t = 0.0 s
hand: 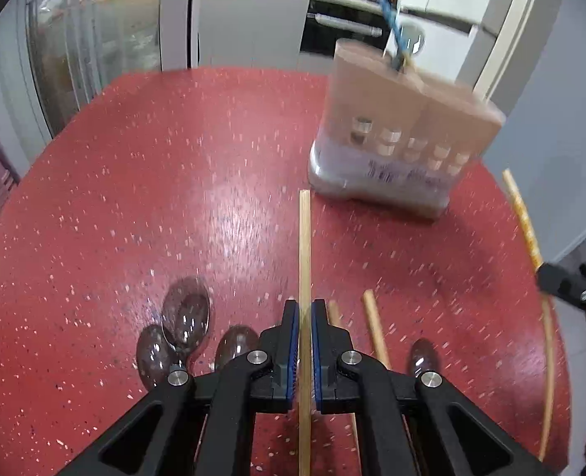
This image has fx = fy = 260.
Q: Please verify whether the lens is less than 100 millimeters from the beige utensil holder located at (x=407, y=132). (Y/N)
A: N
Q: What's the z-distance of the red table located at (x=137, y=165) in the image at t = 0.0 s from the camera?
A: 245 millimeters
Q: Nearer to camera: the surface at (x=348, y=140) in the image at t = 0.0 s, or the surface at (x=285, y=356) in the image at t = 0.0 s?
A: the surface at (x=285, y=356) in the image at t = 0.0 s
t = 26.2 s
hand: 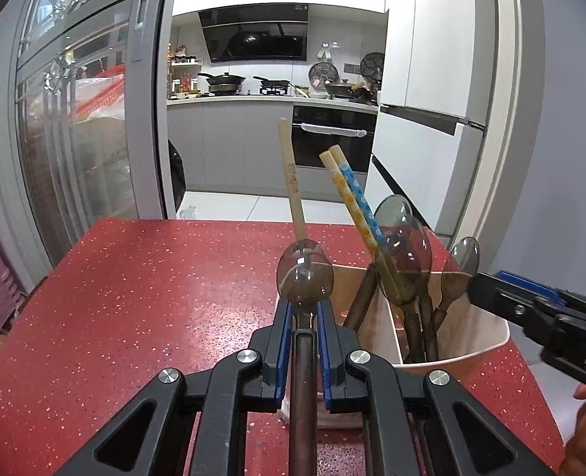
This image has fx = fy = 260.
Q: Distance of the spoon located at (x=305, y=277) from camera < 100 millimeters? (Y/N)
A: N
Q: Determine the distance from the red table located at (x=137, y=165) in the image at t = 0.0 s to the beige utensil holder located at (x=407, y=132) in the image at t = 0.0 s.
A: 276 millimeters
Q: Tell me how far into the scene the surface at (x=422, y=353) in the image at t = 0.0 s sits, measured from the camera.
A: 164 millimeters
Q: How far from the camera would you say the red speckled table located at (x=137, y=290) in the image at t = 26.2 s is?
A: 312 millimeters
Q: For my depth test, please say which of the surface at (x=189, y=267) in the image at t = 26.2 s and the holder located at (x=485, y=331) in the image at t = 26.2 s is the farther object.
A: the surface at (x=189, y=267) in the image at t = 26.2 s
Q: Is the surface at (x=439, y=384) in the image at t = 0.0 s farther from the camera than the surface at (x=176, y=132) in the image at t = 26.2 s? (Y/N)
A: N
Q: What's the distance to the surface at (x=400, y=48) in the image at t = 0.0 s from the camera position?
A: 177 millimeters
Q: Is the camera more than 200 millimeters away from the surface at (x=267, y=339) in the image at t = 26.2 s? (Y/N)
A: N
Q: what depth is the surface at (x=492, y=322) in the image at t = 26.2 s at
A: 135 millimeters
